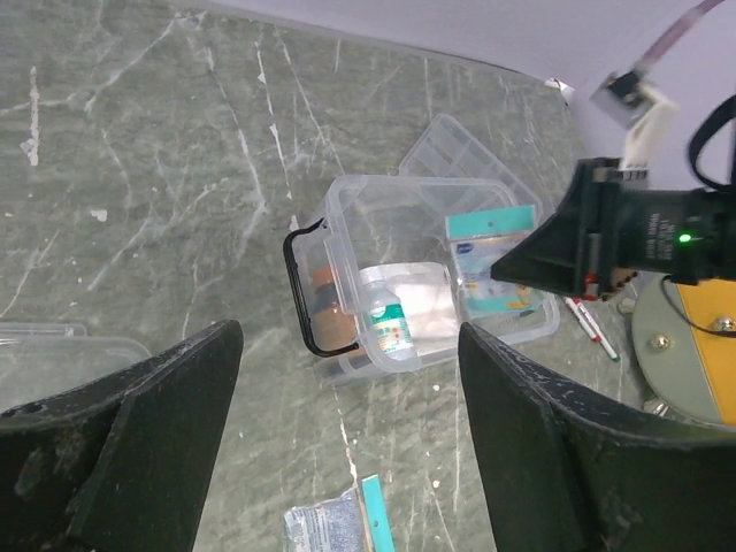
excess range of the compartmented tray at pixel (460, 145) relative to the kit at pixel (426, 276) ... 13.1 centimetres
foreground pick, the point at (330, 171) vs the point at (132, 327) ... The point at (132, 327)
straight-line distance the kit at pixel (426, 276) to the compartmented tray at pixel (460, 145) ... 24.1 centimetres
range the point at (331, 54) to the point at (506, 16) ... 29.6 centimetres
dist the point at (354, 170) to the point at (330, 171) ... 3.4 centimetres
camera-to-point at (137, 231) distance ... 39.6 centimetres
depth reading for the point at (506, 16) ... 68.6 centimetres
